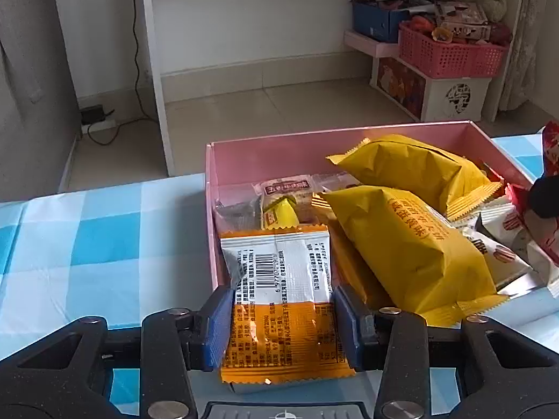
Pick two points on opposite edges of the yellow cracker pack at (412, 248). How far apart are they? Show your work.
Actual span ≈ 4.9 cm
Endpoints: (375, 274), (448, 224)
Span in the image = √((448 − 375)² + (274 − 224)²) = 88 px
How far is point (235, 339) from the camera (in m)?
0.135
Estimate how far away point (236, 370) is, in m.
0.129
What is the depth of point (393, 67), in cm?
117.3
